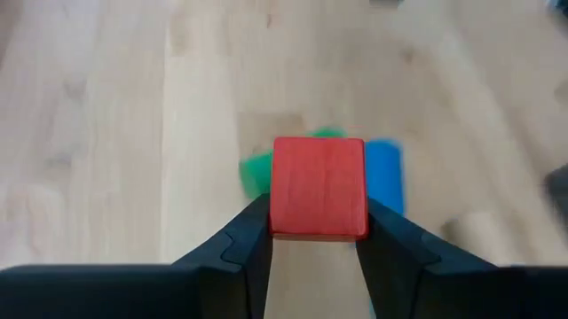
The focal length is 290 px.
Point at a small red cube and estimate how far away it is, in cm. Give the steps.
Pixel: (318, 190)
Edges: (319, 138), (319, 239)
Apparent size = 239 - 138 = 101 px
Physical size ≈ 3.1 cm
Distance = focal length * physical size / apparent size = 290 * 3.1 / 101 = 8.9 cm
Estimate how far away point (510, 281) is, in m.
0.04
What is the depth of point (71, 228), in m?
0.14
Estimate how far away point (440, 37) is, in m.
0.29
